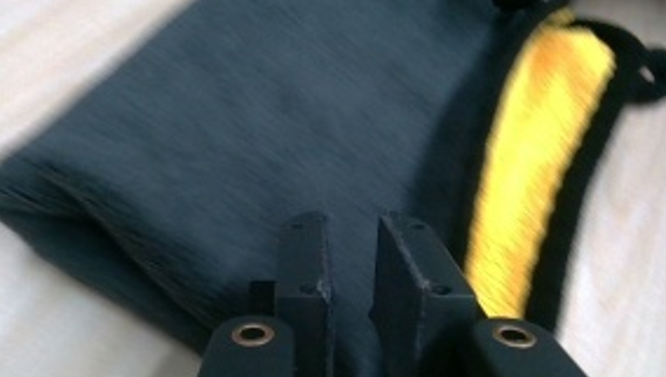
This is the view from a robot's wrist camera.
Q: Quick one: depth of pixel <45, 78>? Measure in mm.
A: Approx. 171 millimeters
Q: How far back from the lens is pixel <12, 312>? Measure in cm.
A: Approx. 12.6 centimeters
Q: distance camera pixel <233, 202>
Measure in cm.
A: Approx. 14.8 centimeters
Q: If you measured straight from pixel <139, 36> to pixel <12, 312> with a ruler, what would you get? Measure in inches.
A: Approx. 4.4 inches
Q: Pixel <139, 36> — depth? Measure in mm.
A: Approx. 191 millimeters
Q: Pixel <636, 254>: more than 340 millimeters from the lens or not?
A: No
